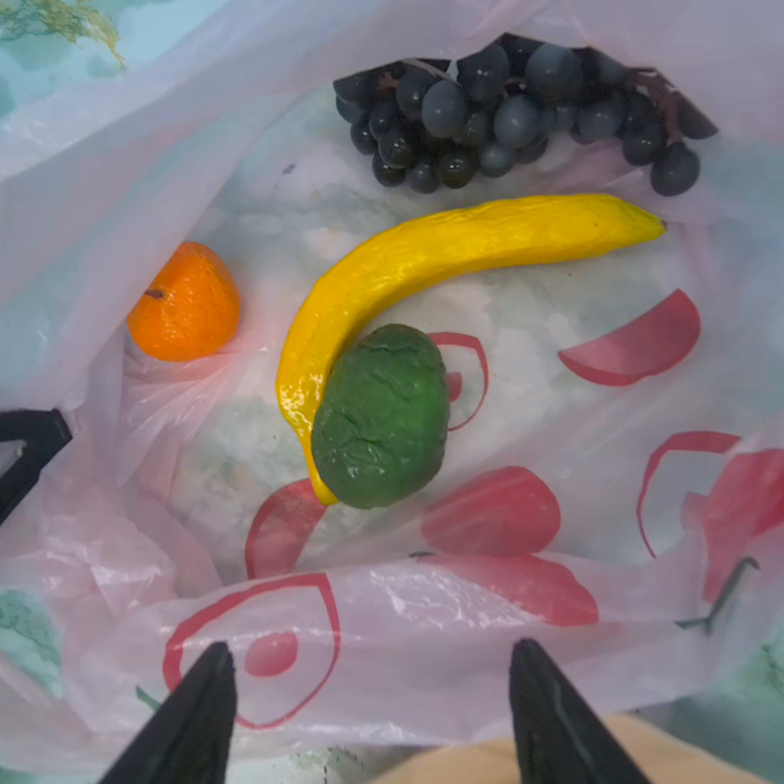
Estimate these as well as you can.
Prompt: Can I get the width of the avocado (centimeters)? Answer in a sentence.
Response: The span of the avocado from edge to edge is 5.1 cm.

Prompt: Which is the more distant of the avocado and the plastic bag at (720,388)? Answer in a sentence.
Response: Between the avocado and the plastic bag at (720,388), the more distant from the lens is the plastic bag.

